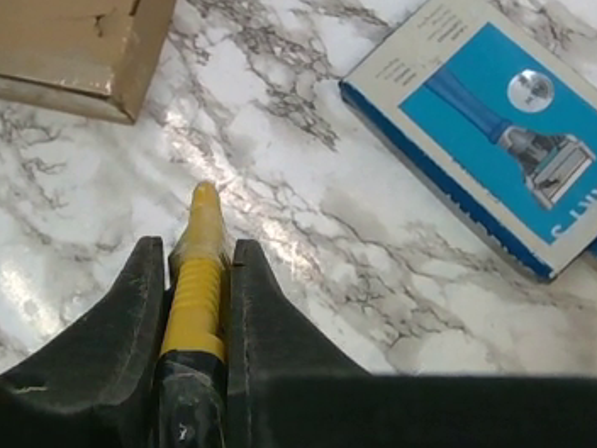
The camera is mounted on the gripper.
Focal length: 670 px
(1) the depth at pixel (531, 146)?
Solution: Pixel (531, 146) sits about 45.1 cm away.
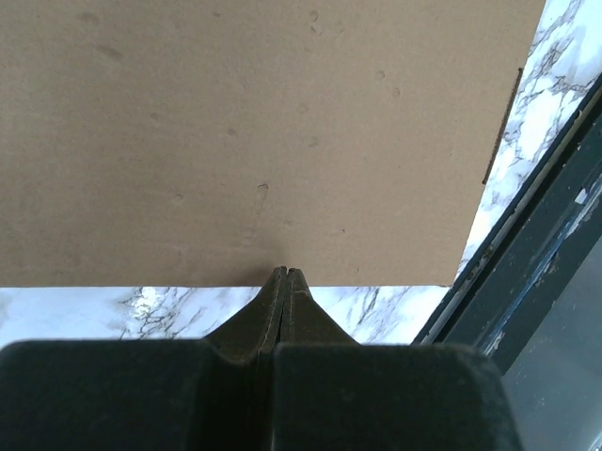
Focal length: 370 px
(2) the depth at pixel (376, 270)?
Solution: Pixel (376, 270) sits about 18.0 cm away.
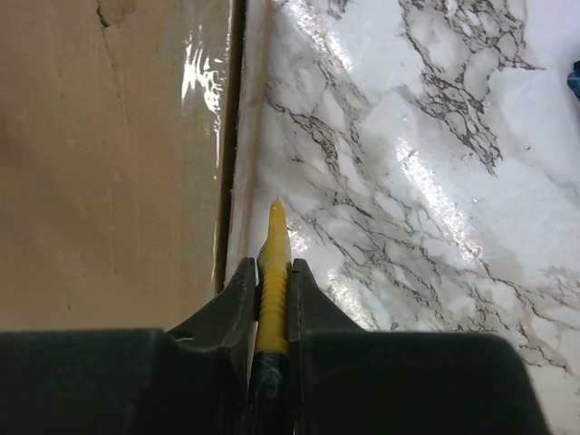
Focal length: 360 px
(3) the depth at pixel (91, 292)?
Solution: Pixel (91, 292) sits about 19.3 cm away.
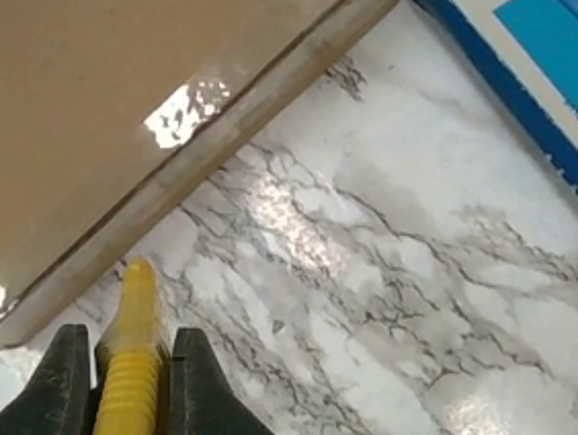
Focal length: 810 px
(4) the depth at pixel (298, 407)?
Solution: Pixel (298, 407) sits about 38.0 cm away.
